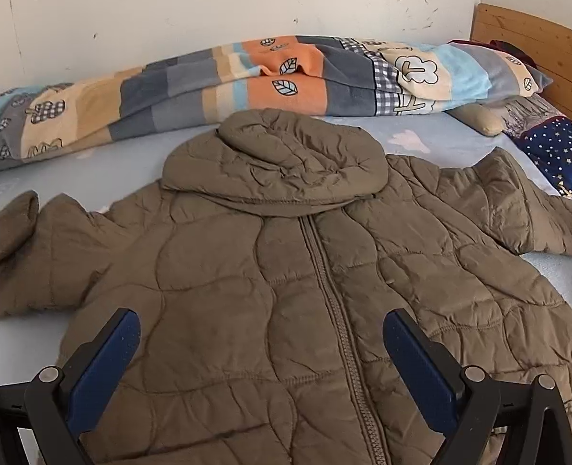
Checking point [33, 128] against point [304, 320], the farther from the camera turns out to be point [33, 128].
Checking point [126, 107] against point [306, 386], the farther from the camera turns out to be point [126, 107].
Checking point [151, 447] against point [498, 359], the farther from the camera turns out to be point [498, 359].
